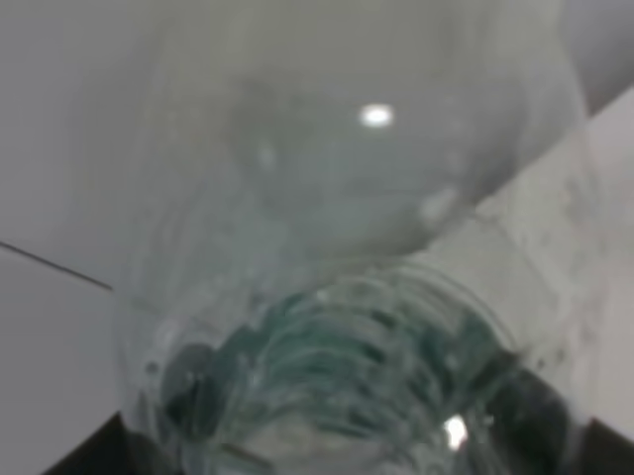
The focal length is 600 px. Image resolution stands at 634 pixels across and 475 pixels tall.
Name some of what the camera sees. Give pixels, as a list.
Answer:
- bottle (337, 297)

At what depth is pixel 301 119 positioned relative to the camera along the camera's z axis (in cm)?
25.9

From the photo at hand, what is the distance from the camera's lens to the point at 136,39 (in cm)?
21.7

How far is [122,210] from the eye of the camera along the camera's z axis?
257 mm

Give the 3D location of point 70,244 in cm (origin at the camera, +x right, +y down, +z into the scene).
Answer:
(-10.6, 0.5, 26.4)

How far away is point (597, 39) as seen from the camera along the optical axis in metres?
0.259

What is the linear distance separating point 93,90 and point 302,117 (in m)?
0.084

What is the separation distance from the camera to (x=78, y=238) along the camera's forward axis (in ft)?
0.862

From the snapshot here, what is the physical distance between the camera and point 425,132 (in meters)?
0.270

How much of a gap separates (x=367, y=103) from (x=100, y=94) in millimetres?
109

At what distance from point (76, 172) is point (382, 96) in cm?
13.1

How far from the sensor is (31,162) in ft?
0.758

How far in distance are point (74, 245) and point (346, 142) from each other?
4.99 inches

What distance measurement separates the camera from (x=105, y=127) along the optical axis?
0.761 feet

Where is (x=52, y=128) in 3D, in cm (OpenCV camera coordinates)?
(-9.7, -3.9, 22.6)
